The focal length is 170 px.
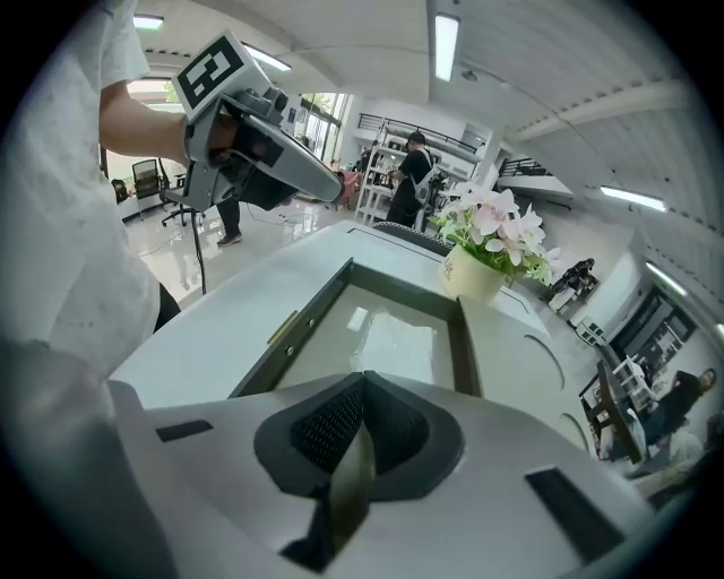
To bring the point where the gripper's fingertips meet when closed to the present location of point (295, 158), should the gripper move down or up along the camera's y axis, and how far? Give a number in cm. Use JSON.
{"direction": "up", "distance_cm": 15.9}

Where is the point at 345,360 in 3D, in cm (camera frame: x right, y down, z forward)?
(-1.6, 6.3, 14.4)

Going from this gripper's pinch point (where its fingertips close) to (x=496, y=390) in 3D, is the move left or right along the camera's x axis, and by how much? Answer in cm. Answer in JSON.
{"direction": "right", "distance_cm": 10.7}

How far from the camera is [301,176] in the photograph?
126mm

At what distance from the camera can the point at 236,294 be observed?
16.8 cm

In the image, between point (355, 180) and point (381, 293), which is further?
point (355, 180)

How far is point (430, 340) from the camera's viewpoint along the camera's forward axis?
17.6 centimetres

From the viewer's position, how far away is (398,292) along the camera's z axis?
0.21 metres

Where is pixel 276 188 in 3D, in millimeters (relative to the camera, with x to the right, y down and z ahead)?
(-95, -111, 159)

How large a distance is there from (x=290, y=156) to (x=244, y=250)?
1.87m

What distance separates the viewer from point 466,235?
228 mm

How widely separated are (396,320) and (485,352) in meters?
0.10

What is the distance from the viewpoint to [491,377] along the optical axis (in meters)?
0.11

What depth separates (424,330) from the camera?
7.30 inches

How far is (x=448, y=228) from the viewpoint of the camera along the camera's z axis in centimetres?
24.2

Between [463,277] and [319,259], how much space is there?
0.784 ft

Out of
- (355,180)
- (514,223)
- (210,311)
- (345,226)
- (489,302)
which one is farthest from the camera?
(355,180)

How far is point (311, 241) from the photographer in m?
0.31

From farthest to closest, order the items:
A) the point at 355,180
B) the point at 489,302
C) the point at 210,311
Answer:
the point at 355,180 → the point at 489,302 → the point at 210,311

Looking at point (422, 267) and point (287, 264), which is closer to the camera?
point (287, 264)

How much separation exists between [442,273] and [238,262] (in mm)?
1713

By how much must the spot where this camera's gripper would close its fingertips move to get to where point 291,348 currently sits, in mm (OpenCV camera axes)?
(-51, -5, 21)

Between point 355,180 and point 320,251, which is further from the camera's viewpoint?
point 355,180

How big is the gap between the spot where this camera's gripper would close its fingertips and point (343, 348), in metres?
0.05

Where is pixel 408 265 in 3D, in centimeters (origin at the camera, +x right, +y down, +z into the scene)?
(9.3, -5.0, 34.1)

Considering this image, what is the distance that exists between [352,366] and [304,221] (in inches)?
109.74

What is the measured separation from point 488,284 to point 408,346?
187 mm
